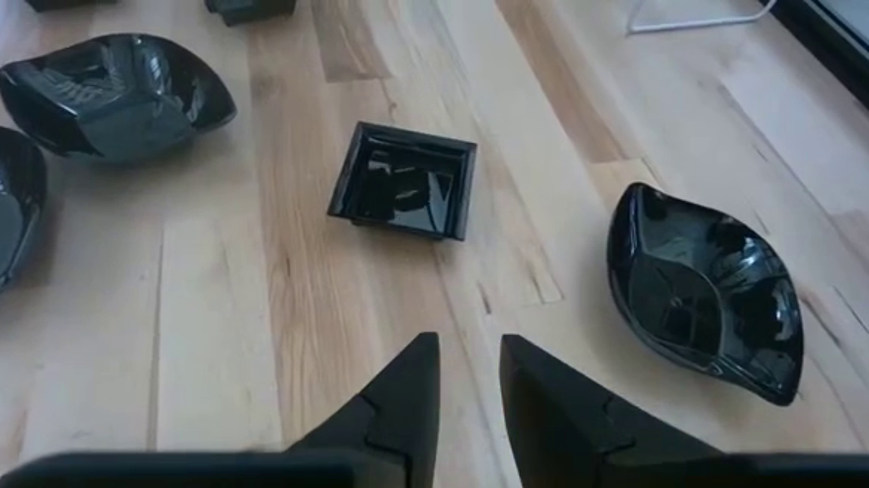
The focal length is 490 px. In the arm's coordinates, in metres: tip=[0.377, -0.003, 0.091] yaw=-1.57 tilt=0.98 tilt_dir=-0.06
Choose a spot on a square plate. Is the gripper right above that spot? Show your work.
Square plate: pixel (403, 180)
Going straight down, the gripper lands at: (431, 458)
Error right in the picture ≈ -0.016 m
Error up in the picture ≈ 0.127 m
Picture right, in the arm's axes = (cos(yaw), sin(yaw)) = (cos(-1.57), sin(-1.57)) = (0.001, -1.000)
Picture up, in the arm's axes = (-sin(yaw), cos(yaw)) = (1.000, 0.001)
Move = error right * picture right + error up * picture up = -0.016 * (0.001, -1.000) + 0.127 * (1.000, 0.001) = (0.127, 0.016) m
Goal = tip + move = (0.377, -0.003) + (0.127, 0.016) = (0.504, 0.013) m
Length of the move = sqrt(0.127^2 + 0.016^2) = 0.128 m
Lined up (within 0.02 m)? 0.128 >= 0.02, so no
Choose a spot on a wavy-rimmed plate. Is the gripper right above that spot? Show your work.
Wavy-rimmed plate: pixel (707, 290)
Going straight down, the gripper lands at: (431, 458)
Error right in the picture ≈ 0.121 m
Error up in the picture ≈ 0.069 m
Picture right, in the arm's axes = (cos(yaw), sin(yaw)) = (cos(-1.57), sin(-1.57)) = (0.001, -1.000)
Picture up, in the arm's axes = (-sin(yaw), cos(yaw)) = (1.000, 0.001)
Move = error right * picture right + error up * picture up = 0.121 * (0.001, -1.000) + 0.069 * (1.000, 0.001) = (0.069, -0.121) m
Goal = tip + move = (0.377, -0.003) + (0.069, -0.121) = (0.446, -0.124) m
Length of the move = sqrt(0.069^2 + (-0.121)^2) = 0.139 m
Lined up (within 0.02 m)? 0.139 >= 0.02, so no
